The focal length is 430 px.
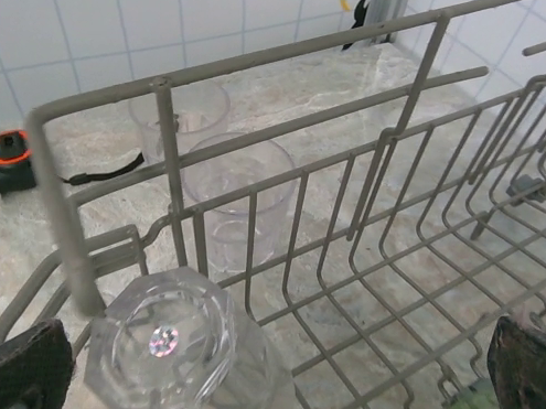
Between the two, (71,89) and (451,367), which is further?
(71,89)

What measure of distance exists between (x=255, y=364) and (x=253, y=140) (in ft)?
0.343

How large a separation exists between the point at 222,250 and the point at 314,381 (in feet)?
0.414

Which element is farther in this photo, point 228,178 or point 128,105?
point 128,105

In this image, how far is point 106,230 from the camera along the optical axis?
1.231ft

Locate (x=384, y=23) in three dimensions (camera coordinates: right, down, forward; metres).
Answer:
(0.042, -0.068, 0.159)

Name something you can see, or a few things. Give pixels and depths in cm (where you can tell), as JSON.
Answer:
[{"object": "clear faceted glass tumbler", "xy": [178, 361]}, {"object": "white tiled wall", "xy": [78, 19], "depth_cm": 46.1}, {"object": "large grey wire dish rack", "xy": [409, 195]}]

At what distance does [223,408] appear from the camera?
0.185 metres

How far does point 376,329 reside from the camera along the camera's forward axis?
333mm

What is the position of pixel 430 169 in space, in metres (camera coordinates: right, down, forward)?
(0.169, -0.038, 0.463)

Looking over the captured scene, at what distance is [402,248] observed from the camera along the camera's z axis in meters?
0.391

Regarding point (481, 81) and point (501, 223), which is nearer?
point (501, 223)

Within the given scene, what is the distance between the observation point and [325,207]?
41.4 centimetres

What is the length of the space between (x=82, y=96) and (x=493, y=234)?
0.397 m

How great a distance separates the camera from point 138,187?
40.9cm

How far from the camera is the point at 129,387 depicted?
0.576ft

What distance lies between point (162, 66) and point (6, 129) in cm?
20.1

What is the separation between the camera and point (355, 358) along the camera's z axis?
319 mm
